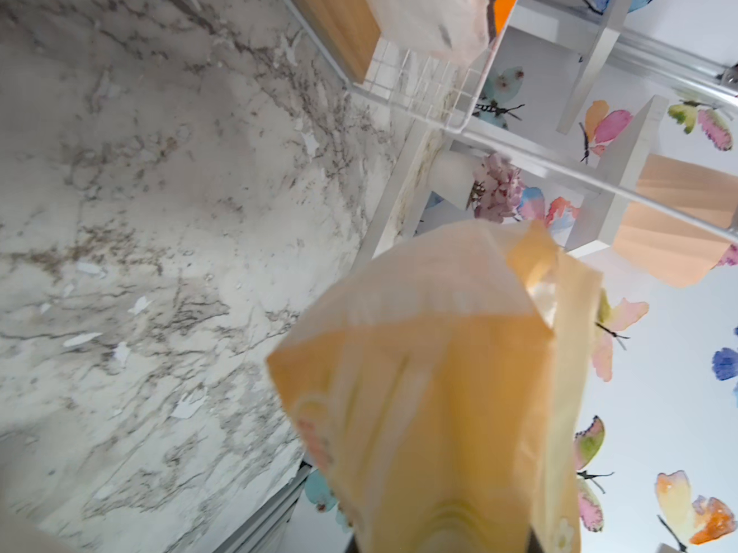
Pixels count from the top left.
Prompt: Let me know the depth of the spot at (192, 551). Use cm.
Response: 32.2

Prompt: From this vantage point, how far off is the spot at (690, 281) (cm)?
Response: 37.7

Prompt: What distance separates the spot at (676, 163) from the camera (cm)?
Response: 36.9

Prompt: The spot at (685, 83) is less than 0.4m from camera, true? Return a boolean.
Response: false

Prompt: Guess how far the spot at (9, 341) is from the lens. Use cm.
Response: 13.4

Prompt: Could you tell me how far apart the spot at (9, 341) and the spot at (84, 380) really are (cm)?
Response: 3.5

